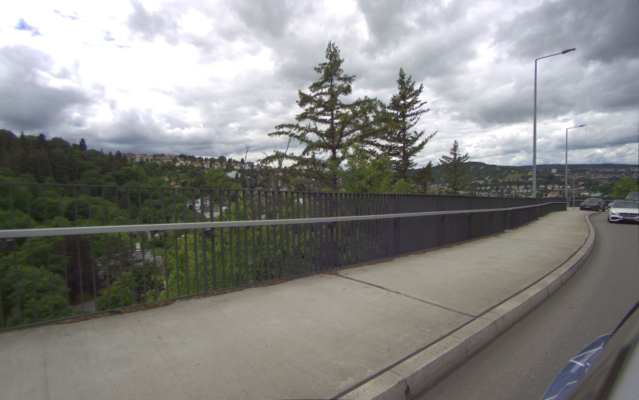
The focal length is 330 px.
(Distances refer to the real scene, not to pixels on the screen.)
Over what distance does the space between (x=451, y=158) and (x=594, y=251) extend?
17982 mm

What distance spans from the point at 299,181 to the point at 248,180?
275 cm

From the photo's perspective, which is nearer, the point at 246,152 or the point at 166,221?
the point at 166,221

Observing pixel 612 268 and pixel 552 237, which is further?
pixel 552 237

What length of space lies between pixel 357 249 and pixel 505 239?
4730 mm

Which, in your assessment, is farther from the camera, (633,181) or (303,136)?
(633,181)

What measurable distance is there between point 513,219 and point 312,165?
905 centimetres

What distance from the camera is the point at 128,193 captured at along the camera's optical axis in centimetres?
367

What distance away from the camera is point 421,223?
7633 mm

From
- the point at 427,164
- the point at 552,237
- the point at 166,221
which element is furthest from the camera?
the point at 427,164

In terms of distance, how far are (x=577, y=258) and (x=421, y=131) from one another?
56.7 feet

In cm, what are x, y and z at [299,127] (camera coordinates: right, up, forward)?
(-82, 344, 1715)

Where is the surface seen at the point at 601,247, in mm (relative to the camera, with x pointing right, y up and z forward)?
(8870, -1522, 10250)

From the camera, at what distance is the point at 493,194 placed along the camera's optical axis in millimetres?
11352

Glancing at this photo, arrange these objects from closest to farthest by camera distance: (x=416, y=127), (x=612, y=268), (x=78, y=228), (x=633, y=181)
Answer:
(x=78, y=228) → (x=612, y=268) → (x=416, y=127) → (x=633, y=181)

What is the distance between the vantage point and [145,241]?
371 cm

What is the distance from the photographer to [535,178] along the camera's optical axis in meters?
22.0

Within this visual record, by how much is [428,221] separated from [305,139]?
1065cm

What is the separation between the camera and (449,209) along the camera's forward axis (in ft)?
27.5

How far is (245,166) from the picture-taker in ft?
42.0

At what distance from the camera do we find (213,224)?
408 centimetres

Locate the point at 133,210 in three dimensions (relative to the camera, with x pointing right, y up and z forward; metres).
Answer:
(-1.95, -0.15, 3.55)

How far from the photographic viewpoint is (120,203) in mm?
3544
